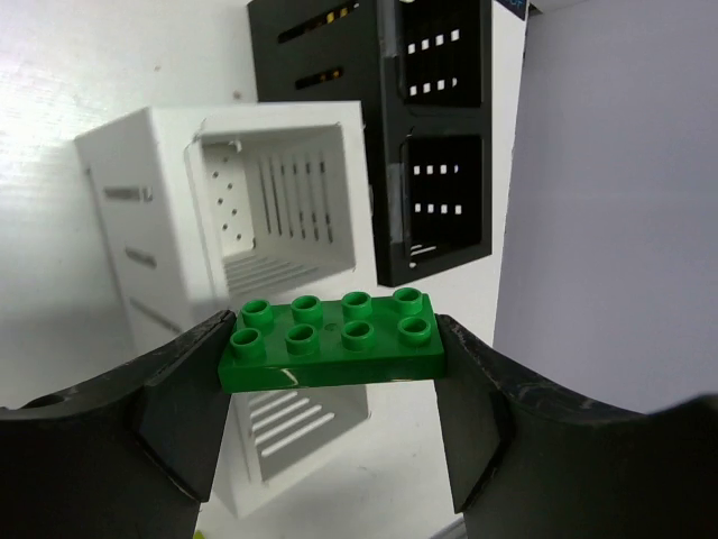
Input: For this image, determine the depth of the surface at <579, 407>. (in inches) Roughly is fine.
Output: Roughly 3 inches
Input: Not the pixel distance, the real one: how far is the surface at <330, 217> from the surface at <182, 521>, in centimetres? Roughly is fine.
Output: Roughly 17 centimetres
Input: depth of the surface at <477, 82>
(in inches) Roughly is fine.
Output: Roughly 11 inches
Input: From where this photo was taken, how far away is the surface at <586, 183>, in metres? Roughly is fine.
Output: Roughly 0.56 metres
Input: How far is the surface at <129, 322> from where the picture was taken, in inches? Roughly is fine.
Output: Roughly 11 inches
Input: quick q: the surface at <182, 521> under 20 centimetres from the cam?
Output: Yes
